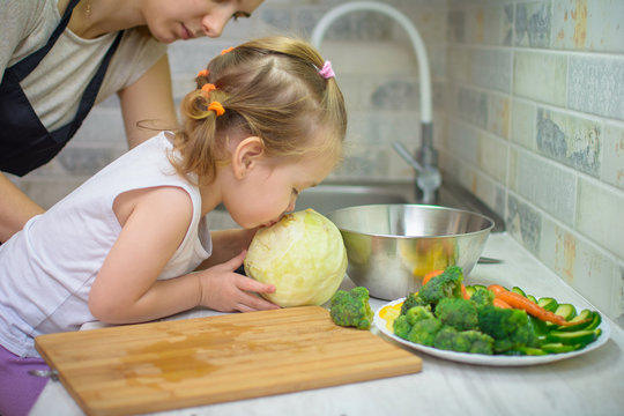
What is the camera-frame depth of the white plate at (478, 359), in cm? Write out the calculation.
Opposite edges: (374, 323), (609, 340)
True size across the view ≈ 34.5 cm
Size in pixels = √((609 - 374)² + (340 - 323)²) = 236 px
Focal length ≈ 680 px
Distance from the camera = focal length · true size / size in pixels = 680 · 34.5 / 236 = 99.4 cm
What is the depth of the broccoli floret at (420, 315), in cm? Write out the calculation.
Opposite edges: (406, 318), (430, 310)
True size across the view ≈ 4.0 cm
Size in pixels = √((430 - 406)² + (318 - 310)²) = 25 px
Distance from the camera = focal length · true size / size in pixels = 680 · 4.0 / 25 = 108.8 cm
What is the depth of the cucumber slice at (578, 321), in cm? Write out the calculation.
Opposite edges: (557, 328), (600, 321)
True size across the view ≈ 6.9 cm
Size in pixels = √((600 - 557)² + (328 - 321)²) = 44 px
Distance from the camera = focal length · true size / size in pixels = 680 · 6.9 / 44 = 106.6 cm
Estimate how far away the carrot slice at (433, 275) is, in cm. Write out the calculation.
Opposite edges: (422, 283), (443, 270)
True size across the view ≈ 4.5 cm
Size in pixels = √((443 - 422)² + (283 - 270)²) = 25 px
Distance from the camera = focal length · true size / size in pixels = 680 · 4.5 / 25 = 122.4 cm
